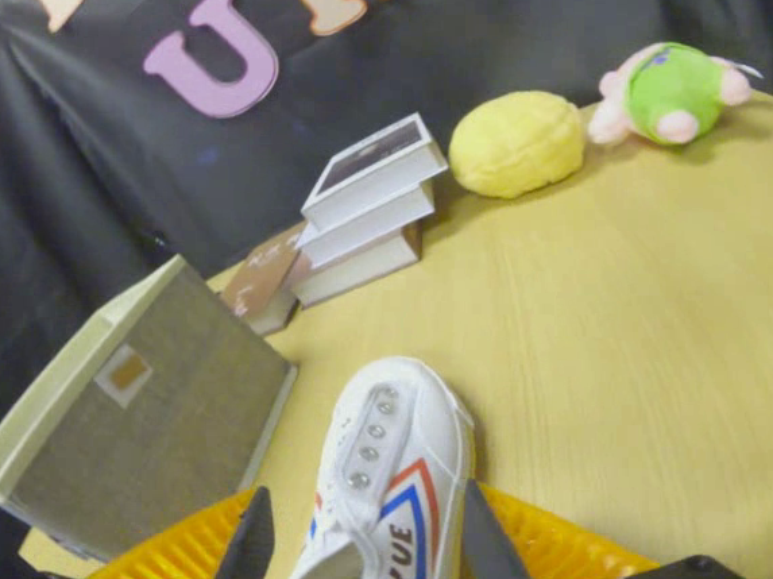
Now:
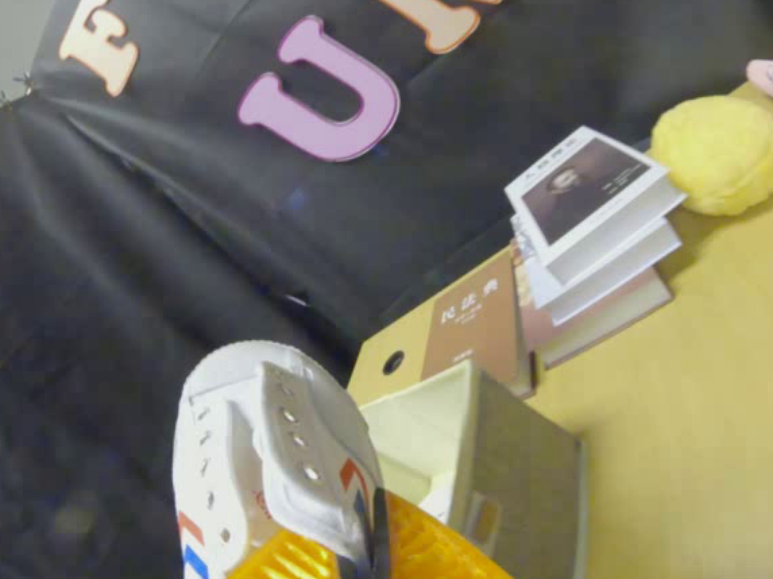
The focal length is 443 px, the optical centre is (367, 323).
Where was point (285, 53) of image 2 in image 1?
[194, 17]
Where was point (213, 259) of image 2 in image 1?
[86, 189]
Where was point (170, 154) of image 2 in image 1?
[81, 89]
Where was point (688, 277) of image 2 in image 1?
[441, 245]
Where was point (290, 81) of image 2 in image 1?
[192, 42]
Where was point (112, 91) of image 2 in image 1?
[52, 27]
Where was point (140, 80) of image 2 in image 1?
[77, 22]
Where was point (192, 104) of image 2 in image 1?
[110, 49]
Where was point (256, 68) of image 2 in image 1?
[169, 26]
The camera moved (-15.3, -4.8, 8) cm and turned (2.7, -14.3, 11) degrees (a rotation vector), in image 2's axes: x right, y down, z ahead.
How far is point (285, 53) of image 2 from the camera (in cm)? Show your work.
Same point in image 1: (194, 17)
Lens distortion: too large to triangulate
Estimated depth ≈ 73.1 cm
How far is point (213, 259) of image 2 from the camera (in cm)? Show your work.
Same point in image 1: (86, 189)
Lens distortion: too large to triangulate
Estimated depth ≈ 99.5 cm
